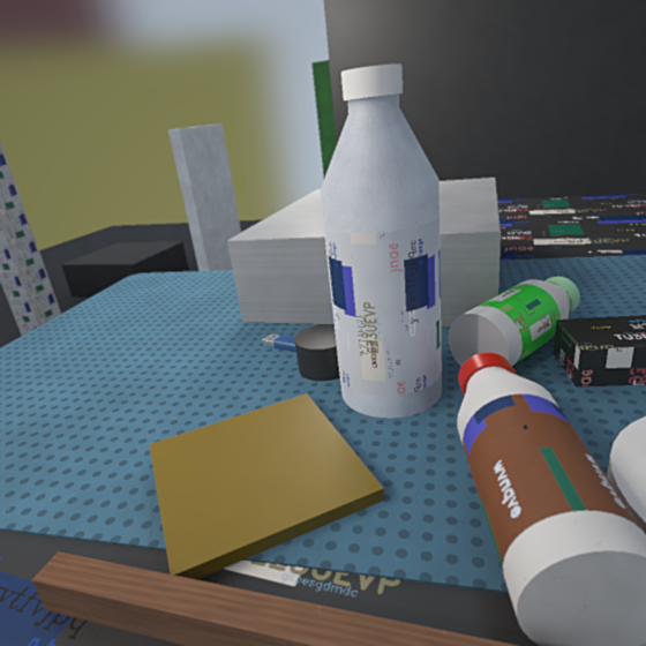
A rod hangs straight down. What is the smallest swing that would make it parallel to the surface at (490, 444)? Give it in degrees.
approximately 43°
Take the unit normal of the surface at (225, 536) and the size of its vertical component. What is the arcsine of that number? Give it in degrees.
approximately 90°
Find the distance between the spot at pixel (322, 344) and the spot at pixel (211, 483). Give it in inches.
approximately 4.9in
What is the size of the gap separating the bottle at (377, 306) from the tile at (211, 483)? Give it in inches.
approximately 0.8in
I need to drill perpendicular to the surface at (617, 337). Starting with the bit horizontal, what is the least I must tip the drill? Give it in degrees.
approximately 90°
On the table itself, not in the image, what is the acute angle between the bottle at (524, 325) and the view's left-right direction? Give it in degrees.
approximately 40°
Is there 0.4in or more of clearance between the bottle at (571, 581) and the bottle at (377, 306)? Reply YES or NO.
YES
